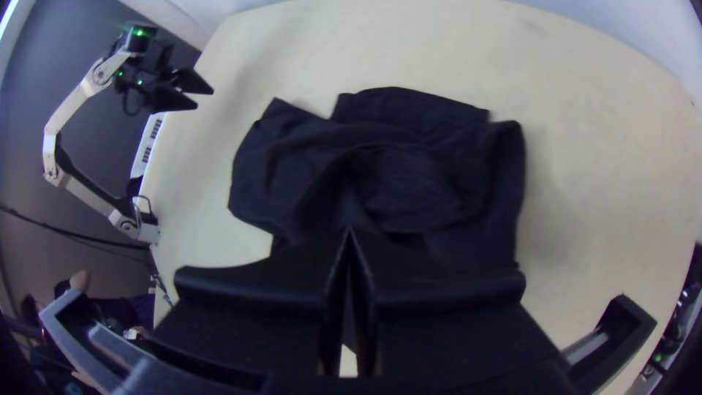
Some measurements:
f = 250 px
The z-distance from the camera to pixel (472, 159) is 18 cm.
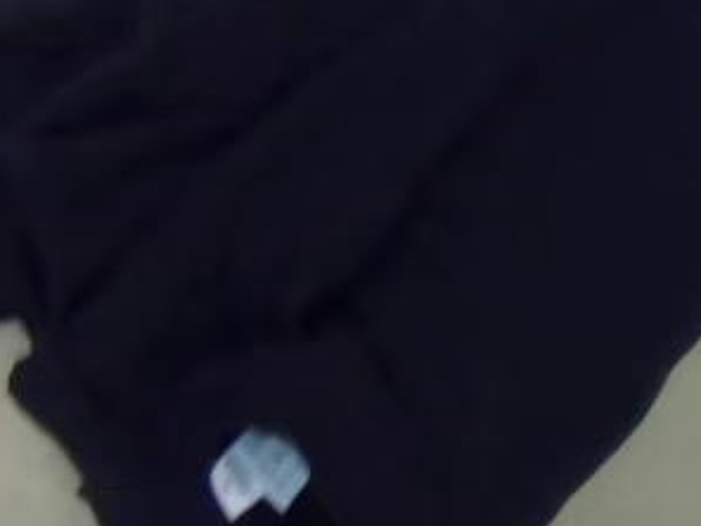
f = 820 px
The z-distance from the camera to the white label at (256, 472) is 22 cm.
